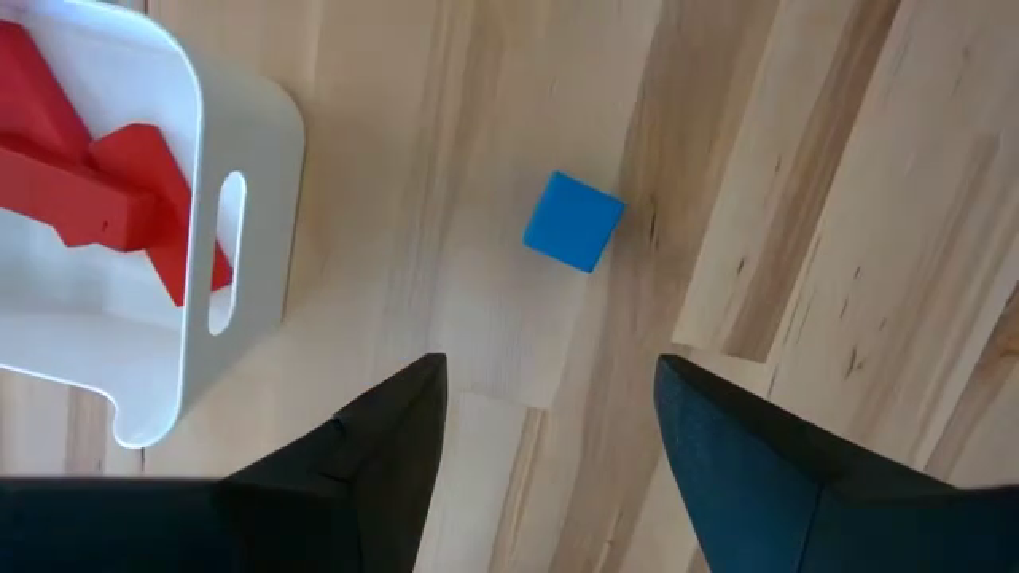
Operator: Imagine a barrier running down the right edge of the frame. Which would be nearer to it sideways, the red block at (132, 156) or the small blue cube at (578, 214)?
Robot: The small blue cube
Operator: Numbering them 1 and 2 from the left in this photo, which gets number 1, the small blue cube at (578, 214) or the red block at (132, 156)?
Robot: The red block
